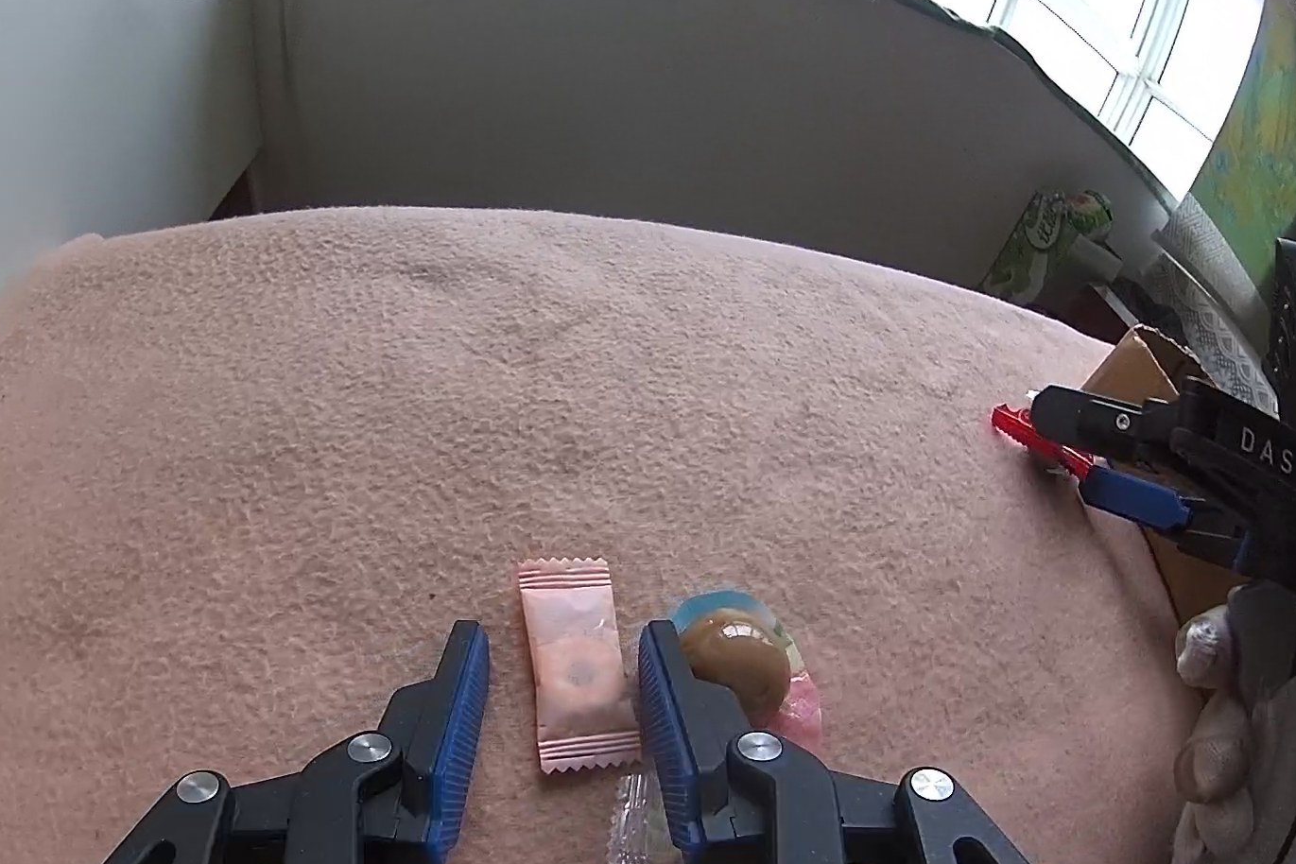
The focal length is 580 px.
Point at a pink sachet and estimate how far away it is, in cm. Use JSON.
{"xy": [587, 723], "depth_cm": 11.5}
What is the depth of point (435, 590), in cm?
13.0
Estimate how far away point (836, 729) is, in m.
0.12
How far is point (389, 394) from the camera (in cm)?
16.1
